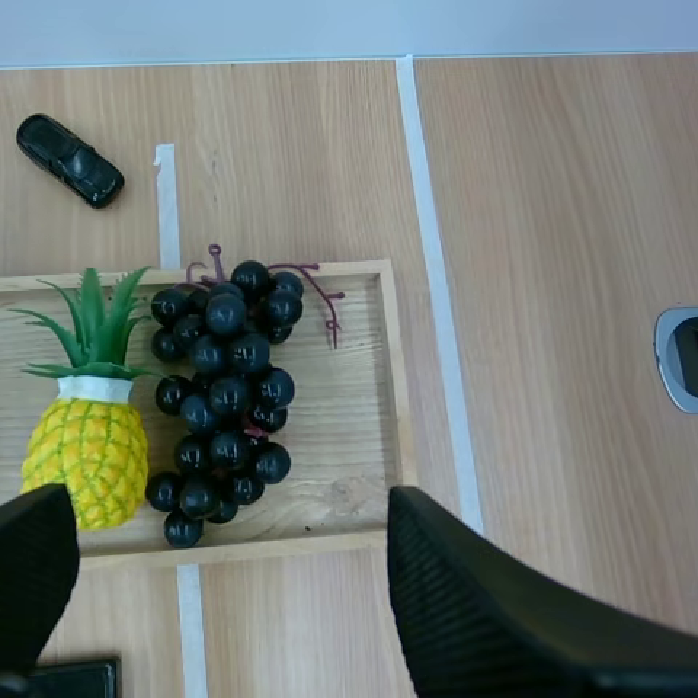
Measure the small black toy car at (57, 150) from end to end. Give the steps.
Real size ≈ 6.9 cm
Edges: (22, 123), (115, 195)
Size in pixels = √((115 - 22)² + (195 - 123)²) = 118 px
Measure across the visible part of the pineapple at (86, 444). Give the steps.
Real size ≈ 11.4 cm
Edges: (81, 290), (90, 530)
Size in pixels = √((90 - 81)² + (530 - 290)²) = 240 px
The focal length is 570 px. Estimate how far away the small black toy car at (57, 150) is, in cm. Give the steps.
Depth = focal length · real size / size in pixels = 570 · 6.9 / 118 = 33.3 cm
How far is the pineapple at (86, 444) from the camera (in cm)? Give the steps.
Depth = focal length · real size / size in pixels = 570 · 11.4 / 240 = 27.1 cm
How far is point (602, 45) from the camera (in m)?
0.389
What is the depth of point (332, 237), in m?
0.356
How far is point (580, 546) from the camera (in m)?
0.331
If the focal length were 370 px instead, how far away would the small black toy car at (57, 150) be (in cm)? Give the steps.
Depth = focal length · real size / size in pixels = 370 · 6.9 / 118 = 21.6 cm
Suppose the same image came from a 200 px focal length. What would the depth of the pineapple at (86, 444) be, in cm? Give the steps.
Depth = focal length · real size / size in pixels = 200 · 11.4 / 240 = 9.5 cm
